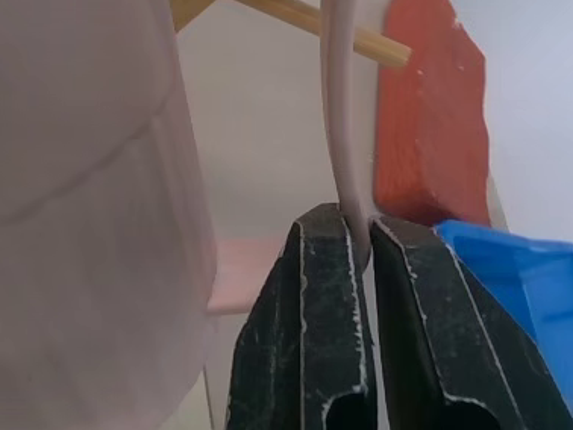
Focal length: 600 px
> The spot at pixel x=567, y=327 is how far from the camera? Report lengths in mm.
432 mm
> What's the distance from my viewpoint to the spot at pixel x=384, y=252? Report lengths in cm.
8.3 cm
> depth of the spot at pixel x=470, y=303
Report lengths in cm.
7.0 cm
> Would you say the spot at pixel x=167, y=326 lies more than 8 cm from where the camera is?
yes
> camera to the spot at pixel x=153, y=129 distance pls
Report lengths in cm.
8.5 cm
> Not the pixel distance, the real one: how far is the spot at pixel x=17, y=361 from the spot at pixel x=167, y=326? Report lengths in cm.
2.5 cm
